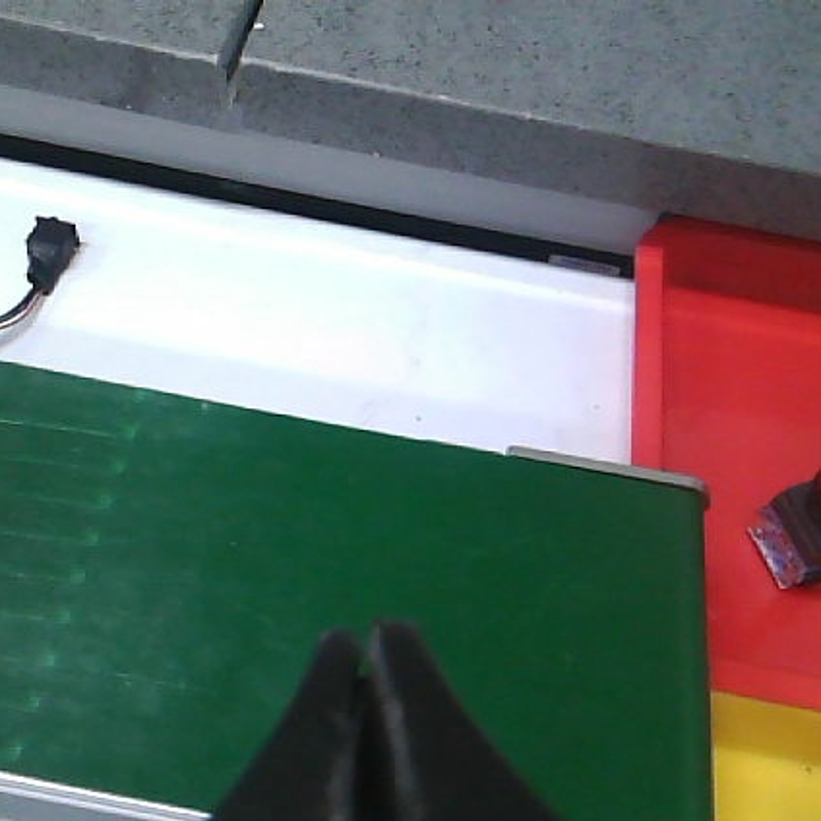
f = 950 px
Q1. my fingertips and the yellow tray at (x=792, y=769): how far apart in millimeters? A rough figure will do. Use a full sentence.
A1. Measured at the fingertips, my distance to the yellow tray at (x=792, y=769) is 327 mm.

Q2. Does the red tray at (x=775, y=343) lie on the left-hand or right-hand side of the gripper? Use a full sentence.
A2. In this image, the red tray at (x=775, y=343) sits on the gripper's right.

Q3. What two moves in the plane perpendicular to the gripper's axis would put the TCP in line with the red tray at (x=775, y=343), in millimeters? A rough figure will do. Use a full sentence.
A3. The sideways and vertical offset from the gripper's axis to the red tray at (x=775, y=343) is 213 mm to the right and 57 mm down.

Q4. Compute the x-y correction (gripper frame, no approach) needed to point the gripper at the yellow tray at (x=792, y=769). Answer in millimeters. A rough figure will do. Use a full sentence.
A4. To line the gripper up with the yellow tray at (x=792, y=769) in its own frame, it should move 167 mm to the right and 183 mm down.

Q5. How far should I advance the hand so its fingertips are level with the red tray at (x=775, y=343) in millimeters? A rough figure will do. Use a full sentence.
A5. Moving straight along its axis, the tool tip reaches the level of the red tray at (x=775, y=343) after 392 mm.

